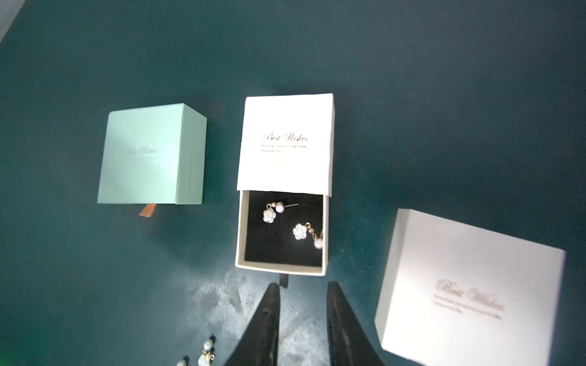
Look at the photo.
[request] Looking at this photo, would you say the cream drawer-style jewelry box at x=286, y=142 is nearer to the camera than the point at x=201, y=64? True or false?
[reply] true
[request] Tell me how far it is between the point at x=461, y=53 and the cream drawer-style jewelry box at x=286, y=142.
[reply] approx 18.7 centimeters
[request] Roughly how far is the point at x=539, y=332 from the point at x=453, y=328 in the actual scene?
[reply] I get 4.8 centimeters.
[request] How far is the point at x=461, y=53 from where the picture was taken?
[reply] About 19.6 centimeters from the camera.
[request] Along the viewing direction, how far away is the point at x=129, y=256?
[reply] About 23.7 centimeters from the camera.
